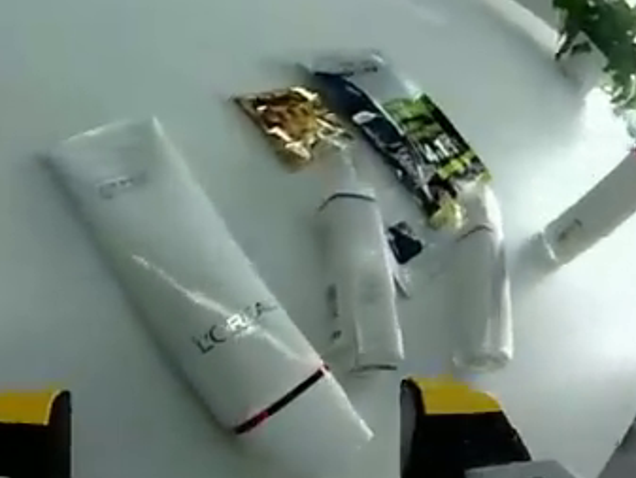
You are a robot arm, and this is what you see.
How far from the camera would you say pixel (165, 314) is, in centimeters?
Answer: 14
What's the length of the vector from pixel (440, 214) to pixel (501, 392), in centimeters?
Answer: 12
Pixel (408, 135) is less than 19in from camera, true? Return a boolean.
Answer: true
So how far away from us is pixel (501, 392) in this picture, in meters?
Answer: 0.22
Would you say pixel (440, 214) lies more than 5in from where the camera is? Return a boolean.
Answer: true
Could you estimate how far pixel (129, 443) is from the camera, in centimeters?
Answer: 12
